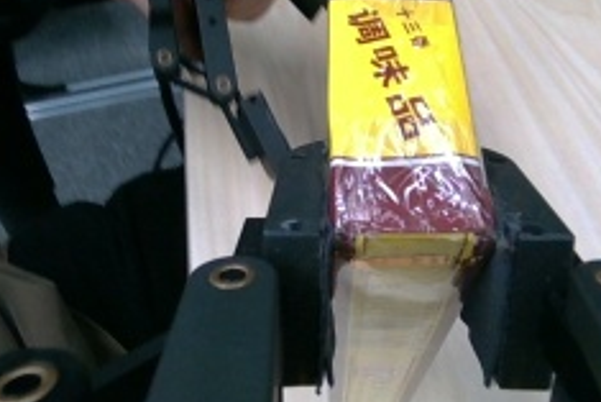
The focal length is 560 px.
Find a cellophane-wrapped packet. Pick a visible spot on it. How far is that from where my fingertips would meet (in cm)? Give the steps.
Where the fingertips would meet: pixel (380, 178), depth ≈ 11.2 cm
Cellophane-wrapped packet: pixel (410, 198), depth ≈ 7.7 cm
Ahead = object depth - fingertip depth = 7.7 - 11.2 = -3.5 cm
Right of the fingertips ≈ 0.1 cm
Down from the fingertips ≈ 0.1 cm
Total distance = √(ahead² + right² + down²) = √((-3.5)² + 0.1² + 0.1²) = 3.5 cm
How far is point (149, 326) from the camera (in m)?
0.347
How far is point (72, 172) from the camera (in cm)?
110.8
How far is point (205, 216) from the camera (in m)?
0.281
